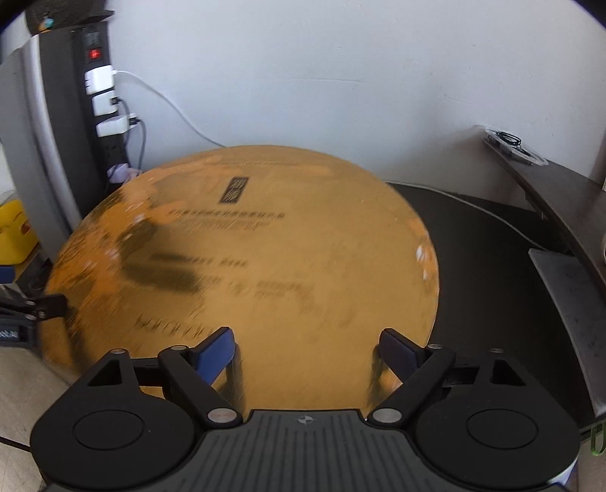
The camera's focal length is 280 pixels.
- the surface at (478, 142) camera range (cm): 41.3
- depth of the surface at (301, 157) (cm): 31.0
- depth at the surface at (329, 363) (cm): 14.8
